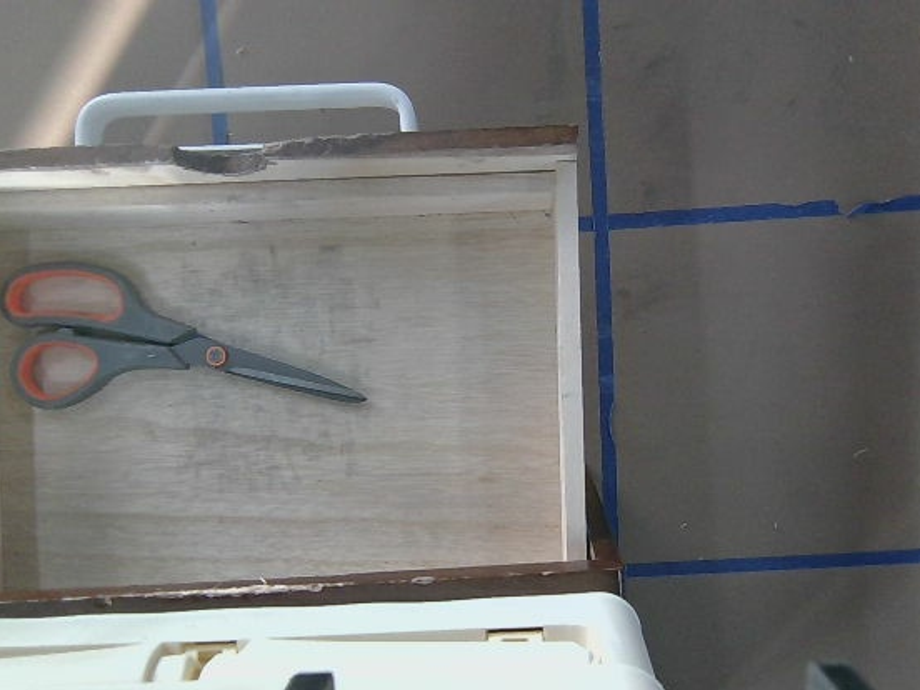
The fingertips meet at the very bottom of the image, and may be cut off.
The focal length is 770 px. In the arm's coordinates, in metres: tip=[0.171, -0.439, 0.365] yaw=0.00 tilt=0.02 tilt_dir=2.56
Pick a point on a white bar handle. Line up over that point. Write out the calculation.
White bar handle: at (102, 109)
Spot straight below the gripper: (545, 473)
Error right in the image ≈ -0.206 m
Error up in the image ≈ 0.181 m
Image right, in the arm's axes = (cos(yaw), sin(yaw)) = (cos(0.00), sin(0.00)) = (1.000, 0.000)
Image up, in the arm's axes = (-sin(yaw), cos(yaw)) = (0.000, 1.000)
Move = error right × image right + error up × image up = -0.206 × (1.000, 0.000) + 0.181 × (0.000, 1.000) = (-0.206, 0.181) m
Goal = tip + move = (0.171, -0.439) + (-0.206, 0.181) = (-0.035, -0.258) m
Distance to move = √((-0.206)² + 0.181²) = 0.274 m
Already lined up (within 0.02 m)? 0.274 ≥ 0.02, so no
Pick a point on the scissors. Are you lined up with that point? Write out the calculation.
Scissors: at (102, 334)
Spot straight below the gripper: (545, 473)
Error right in the image ≈ -0.226 m
Error up in the image ≈ 0.076 m
Image right, in the arm's axes = (cos(yaw), sin(yaw)) = (cos(0.00), sin(0.00)) = (1.000, 0.000)
Image up, in the arm's axes = (-sin(yaw), cos(yaw)) = (0.000, 1.000)
Move = error right × image right + error up × image up = -0.226 × (1.000, 0.000) + 0.076 × (0.000, 1.000) = (-0.226, 0.076) m
Goal = tip + move = (0.171, -0.439) + (-0.226, 0.076) = (-0.055, -0.363) m
Distance to move = √((-0.226)² + 0.076²) = 0.238 m
Lined up (within 0.02 m)? 0.238 ≥ 0.02, so no
